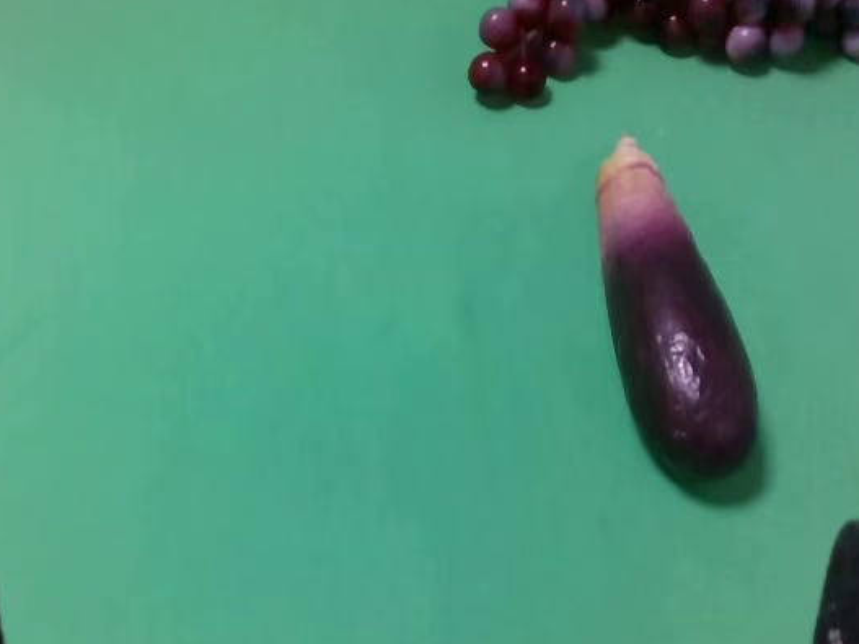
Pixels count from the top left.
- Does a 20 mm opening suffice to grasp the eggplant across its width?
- Nope.
